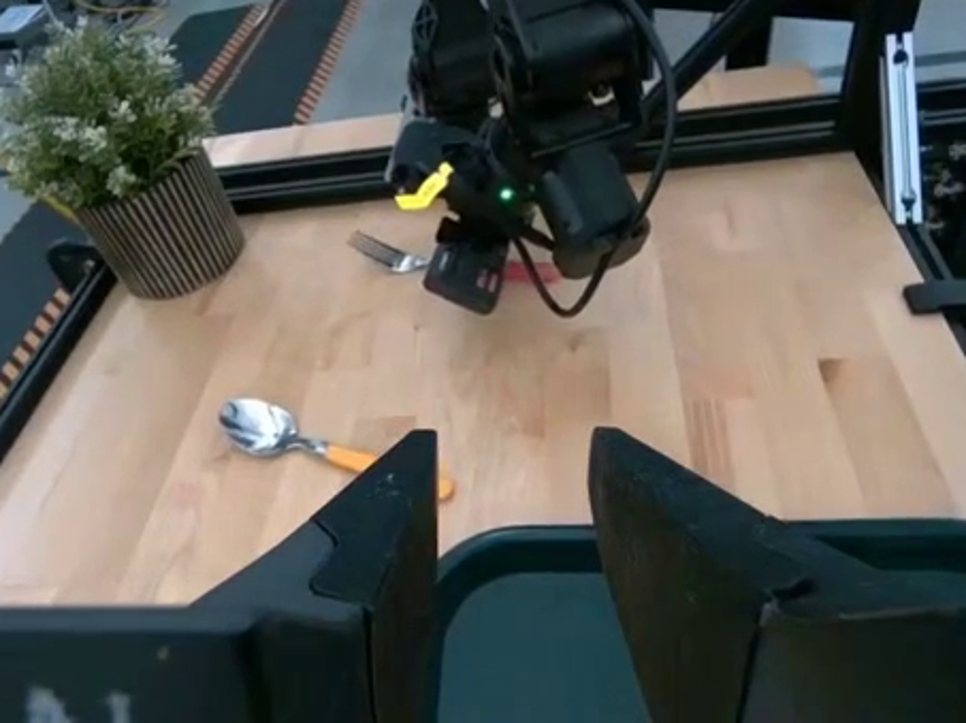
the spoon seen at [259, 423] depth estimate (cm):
51
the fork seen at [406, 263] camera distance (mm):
634
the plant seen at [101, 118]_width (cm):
16
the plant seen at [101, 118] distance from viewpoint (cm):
54
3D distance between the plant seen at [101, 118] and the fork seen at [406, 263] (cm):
27
